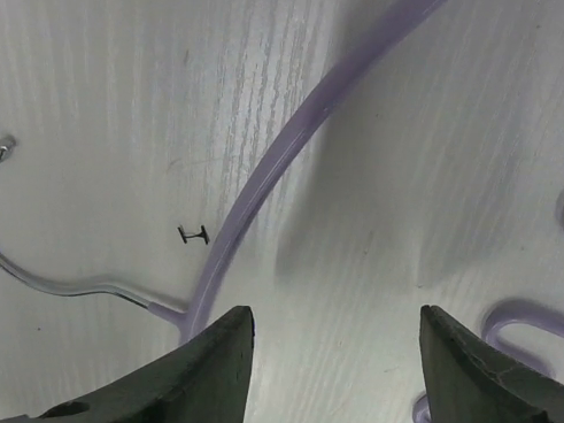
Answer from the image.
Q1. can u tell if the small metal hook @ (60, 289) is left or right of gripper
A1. Left.

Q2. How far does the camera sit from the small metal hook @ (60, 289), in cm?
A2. ~18.4 centimetres.

